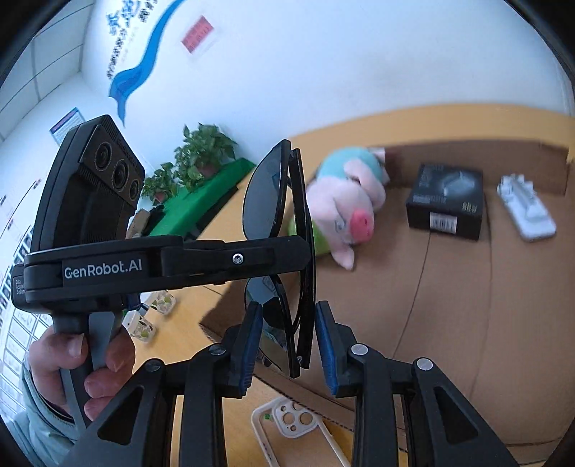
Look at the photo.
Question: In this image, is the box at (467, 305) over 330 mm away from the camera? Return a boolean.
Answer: false

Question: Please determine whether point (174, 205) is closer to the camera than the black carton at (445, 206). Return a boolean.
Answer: false

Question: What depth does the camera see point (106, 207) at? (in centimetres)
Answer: 9.3

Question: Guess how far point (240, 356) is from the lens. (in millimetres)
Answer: 77

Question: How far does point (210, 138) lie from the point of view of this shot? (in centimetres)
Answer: 107.2

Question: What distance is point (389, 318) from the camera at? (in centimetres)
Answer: 21.6

